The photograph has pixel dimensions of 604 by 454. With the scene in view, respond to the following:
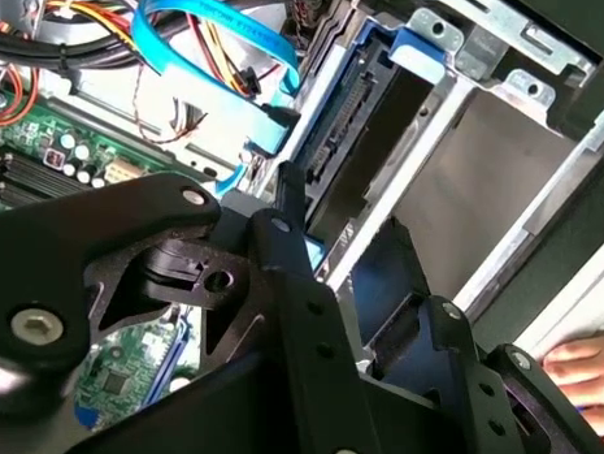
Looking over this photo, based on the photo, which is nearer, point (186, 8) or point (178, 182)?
point (178, 182)

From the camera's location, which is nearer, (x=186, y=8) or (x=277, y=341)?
(x=277, y=341)

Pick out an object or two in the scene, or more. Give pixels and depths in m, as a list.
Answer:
- disk [346, 143]: 0.171 m

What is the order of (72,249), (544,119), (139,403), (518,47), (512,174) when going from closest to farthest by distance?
(72,249), (518,47), (544,119), (512,174), (139,403)

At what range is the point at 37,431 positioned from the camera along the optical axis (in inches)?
2.52

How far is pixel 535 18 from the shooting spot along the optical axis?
140 millimetres

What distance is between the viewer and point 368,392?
0.288 ft

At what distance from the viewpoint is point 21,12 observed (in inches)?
9.38

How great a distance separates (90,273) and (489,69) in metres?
0.135

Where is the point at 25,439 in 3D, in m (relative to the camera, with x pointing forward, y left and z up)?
(0.062, 0.035, -0.026)

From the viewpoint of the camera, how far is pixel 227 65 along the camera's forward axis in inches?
9.40

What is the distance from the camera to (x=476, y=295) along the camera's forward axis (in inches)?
7.14

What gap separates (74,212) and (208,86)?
65 millimetres

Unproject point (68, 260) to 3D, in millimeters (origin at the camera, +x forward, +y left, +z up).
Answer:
(77, 35, -5)

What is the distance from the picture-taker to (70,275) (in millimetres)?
74

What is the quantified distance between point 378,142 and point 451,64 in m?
0.032

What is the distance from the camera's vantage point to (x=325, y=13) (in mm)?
259

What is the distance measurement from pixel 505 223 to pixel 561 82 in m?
0.066
